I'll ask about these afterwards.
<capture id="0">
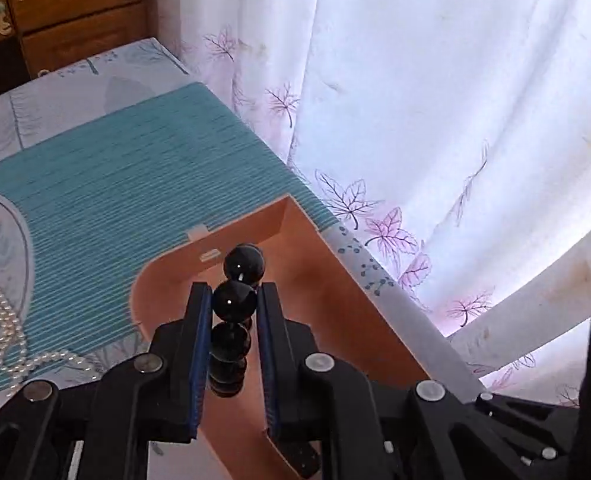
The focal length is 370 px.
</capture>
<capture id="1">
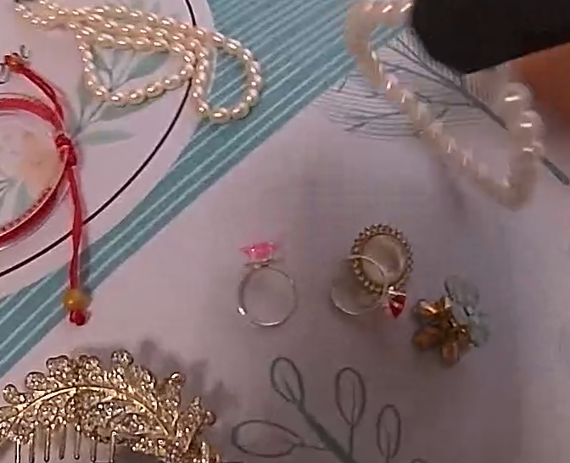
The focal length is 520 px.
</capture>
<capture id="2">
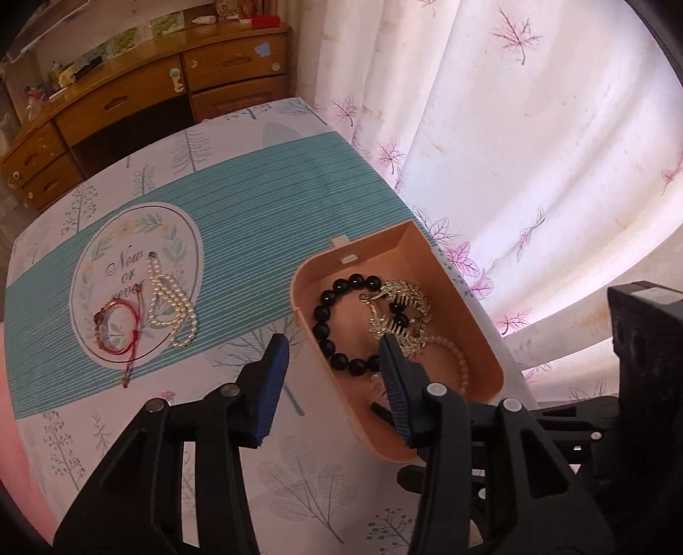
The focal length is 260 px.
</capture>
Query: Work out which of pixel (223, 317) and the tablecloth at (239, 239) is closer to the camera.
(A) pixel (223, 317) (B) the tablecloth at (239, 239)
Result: A
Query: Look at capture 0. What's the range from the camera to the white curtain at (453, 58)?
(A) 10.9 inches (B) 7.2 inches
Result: A
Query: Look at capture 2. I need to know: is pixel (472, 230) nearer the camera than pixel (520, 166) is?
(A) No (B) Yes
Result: A
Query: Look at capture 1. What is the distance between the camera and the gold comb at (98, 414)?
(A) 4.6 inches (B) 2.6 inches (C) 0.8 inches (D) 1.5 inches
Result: A
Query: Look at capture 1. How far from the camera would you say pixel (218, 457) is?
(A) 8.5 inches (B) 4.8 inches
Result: B
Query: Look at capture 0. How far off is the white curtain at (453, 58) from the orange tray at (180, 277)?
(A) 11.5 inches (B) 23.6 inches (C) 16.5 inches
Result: A
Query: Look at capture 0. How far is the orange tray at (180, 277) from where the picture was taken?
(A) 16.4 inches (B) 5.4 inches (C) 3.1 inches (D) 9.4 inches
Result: D
